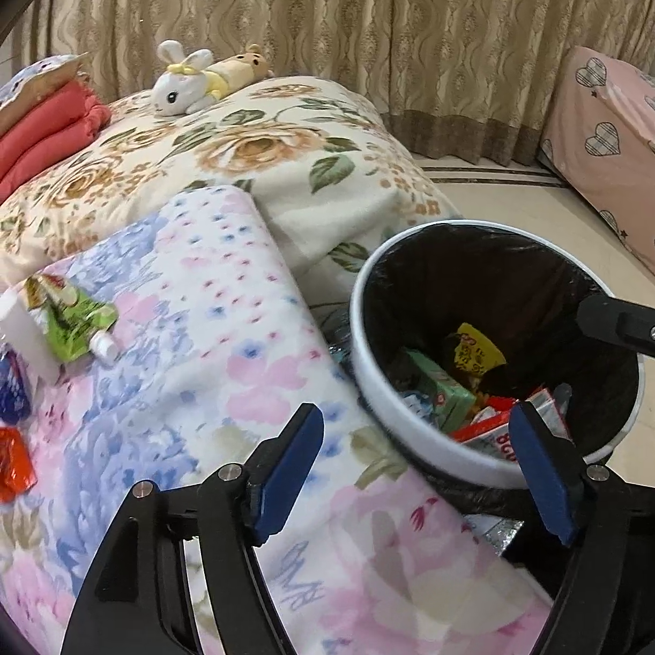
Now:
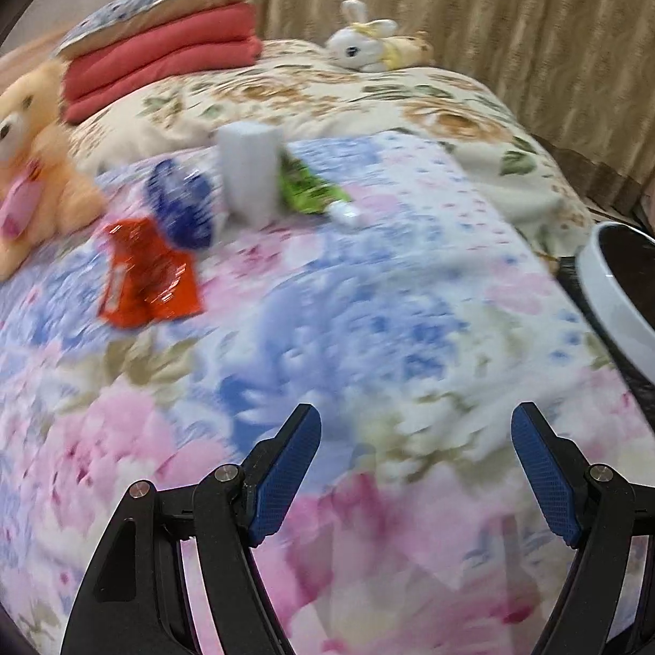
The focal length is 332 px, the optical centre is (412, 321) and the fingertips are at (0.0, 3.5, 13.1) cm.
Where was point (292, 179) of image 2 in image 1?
[63, 322]
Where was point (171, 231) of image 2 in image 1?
[0, 412]
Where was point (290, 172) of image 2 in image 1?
[59, 316]
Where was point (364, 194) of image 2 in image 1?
[130, 304]
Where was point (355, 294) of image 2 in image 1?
[107, 449]
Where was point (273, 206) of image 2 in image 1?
[52, 361]
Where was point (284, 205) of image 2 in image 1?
[57, 358]
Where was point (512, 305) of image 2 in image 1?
[253, 416]
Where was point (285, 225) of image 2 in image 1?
[69, 372]
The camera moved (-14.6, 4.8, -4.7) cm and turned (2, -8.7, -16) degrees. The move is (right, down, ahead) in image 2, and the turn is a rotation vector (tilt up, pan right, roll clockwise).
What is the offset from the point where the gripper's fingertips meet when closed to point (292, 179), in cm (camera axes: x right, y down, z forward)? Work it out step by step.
In image 1: (63, 322)
Lens distortion: too large to triangulate
Estimated depth ≈ 23.2 cm
Right of the camera ≈ -9.4 cm
Down from the camera ≈ -11.2 cm
Offset = (right, down, depth) − fingertips = (-9.4, -11.2, 23.2) − (0.0, 3.5, 13.1) = (-9.4, -14.7, 10.1) cm
Is that point where the fingertips would close? no
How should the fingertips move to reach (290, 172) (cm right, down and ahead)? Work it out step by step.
In image 1: (59, 316)
Lens distortion: too large to triangulate
Estimated depth ≈ 23.2 cm
Right of the camera ≈ -9.7 cm
Down from the camera ≈ -11.9 cm
Offset = (right, down, depth) − fingertips = (-9.7, -11.9, 23.2) − (0.0, 3.5, 13.1) = (-9.7, -15.4, 10.1) cm
Is that point where the fingertips would close? no
